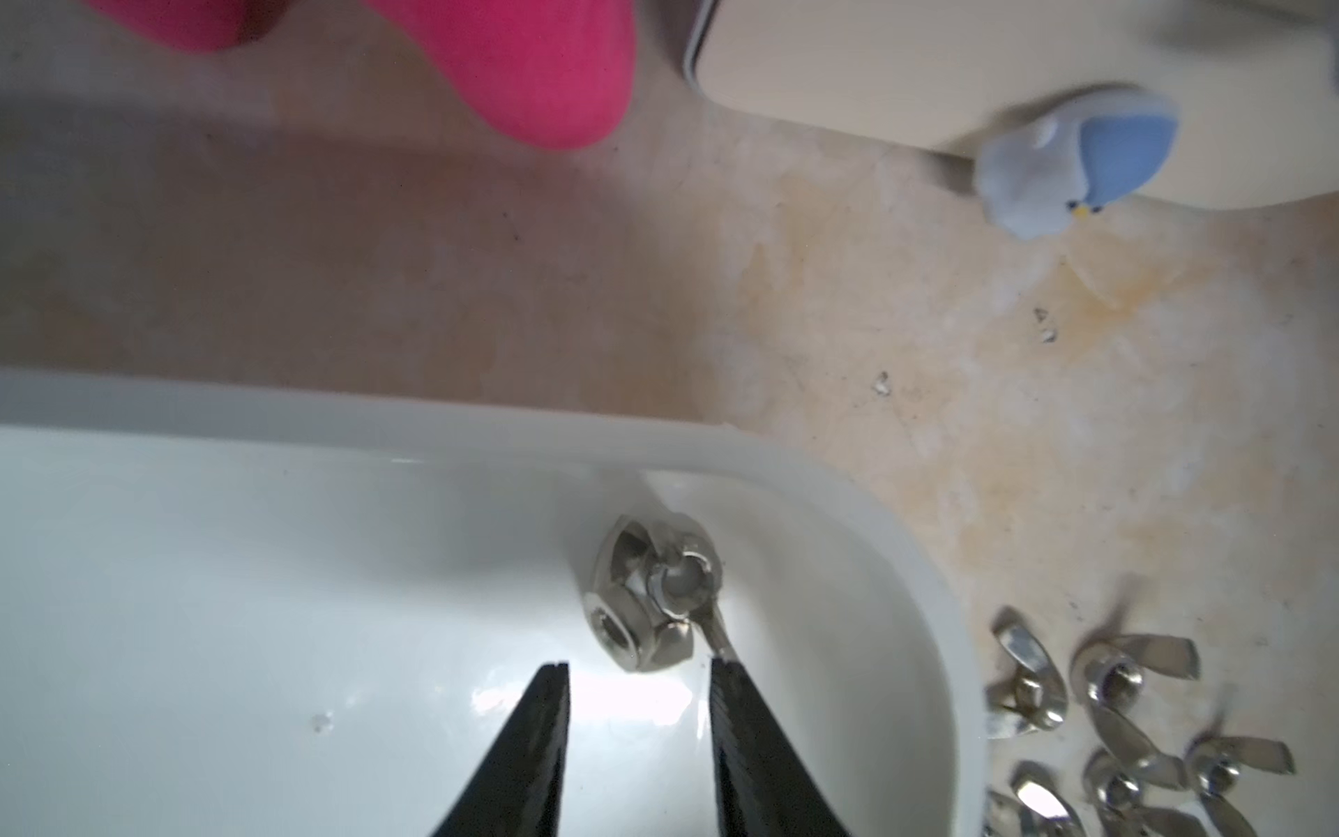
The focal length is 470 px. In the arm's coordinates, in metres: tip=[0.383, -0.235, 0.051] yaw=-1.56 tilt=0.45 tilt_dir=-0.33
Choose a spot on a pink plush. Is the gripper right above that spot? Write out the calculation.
Pink plush: at (178, 33)
Going straight down, the gripper lands at: (633, 613)
Error right in the picture ~ -0.095 m
Error up in the picture ~ 0.125 m
Picture right, in the arm's axes = (cos(yaw), sin(yaw)) = (cos(-1.56), sin(-1.56)) = (0.011, -1.000)
Picture up, in the arm's axes = (-sin(yaw), cos(yaw)) = (1.000, 0.011)
Move = error right * picture right + error up * picture up = -0.095 * (0.011, -1.000) + 0.125 * (1.000, 0.011) = (0.124, 0.096) m
New position = tip + move = (0.383, -0.235) + (0.124, 0.096) = (0.507, -0.139) m
Distance to move = sqrt(0.124**2 + 0.096**2) = 0.157 m
Lined up (within 0.02 m)? 0.157 >= 0.02, so no
